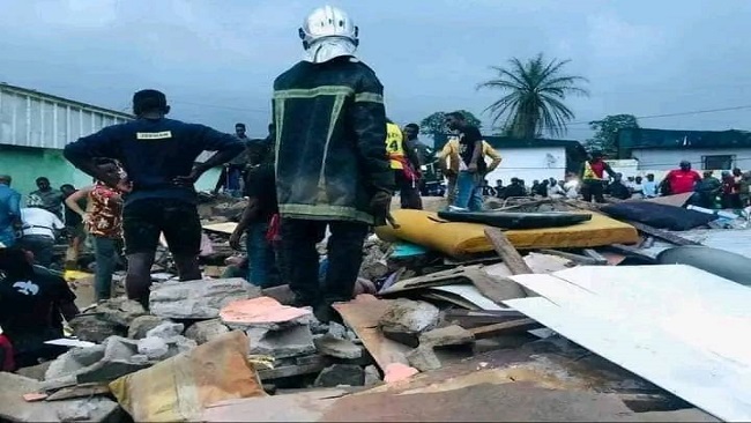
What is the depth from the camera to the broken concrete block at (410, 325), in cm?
402.7
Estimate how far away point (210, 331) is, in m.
4.049
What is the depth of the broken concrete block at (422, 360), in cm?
358.4
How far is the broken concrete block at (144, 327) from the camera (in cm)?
415.6
